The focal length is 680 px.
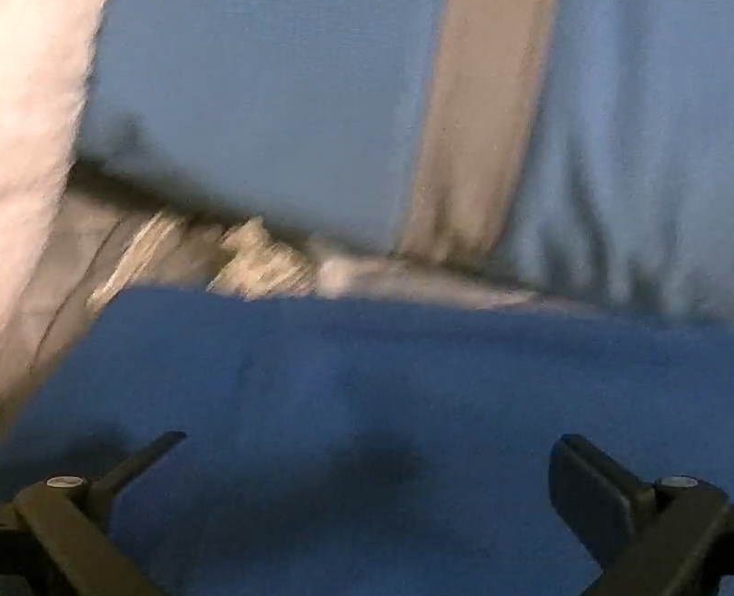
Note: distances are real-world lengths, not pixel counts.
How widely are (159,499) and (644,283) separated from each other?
0.25 metres

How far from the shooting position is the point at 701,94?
9.64 inches

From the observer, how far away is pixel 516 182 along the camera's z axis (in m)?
0.27

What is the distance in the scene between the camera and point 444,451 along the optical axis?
192 millimetres

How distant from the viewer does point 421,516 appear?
0.578ft

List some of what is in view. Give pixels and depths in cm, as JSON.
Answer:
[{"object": "blue fleece garment", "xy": [564, 412], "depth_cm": 20.3}, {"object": "striped blue pillow", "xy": [610, 31], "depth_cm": 24.2}]

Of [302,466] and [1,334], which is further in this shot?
[1,334]

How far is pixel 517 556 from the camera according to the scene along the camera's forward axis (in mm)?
168

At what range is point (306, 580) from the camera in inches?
6.28

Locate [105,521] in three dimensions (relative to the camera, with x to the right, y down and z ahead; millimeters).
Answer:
(-42, 36, 97)

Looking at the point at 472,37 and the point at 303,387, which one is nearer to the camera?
the point at 303,387

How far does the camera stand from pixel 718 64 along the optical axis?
0.785ft

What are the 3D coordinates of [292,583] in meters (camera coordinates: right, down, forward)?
(-0.019, 0.072, 0.158)

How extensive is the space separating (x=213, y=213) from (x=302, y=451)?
15.7 cm

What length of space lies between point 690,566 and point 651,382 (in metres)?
0.15

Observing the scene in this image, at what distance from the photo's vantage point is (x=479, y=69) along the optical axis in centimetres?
25.4

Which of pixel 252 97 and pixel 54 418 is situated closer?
pixel 54 418

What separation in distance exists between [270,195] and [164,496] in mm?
194
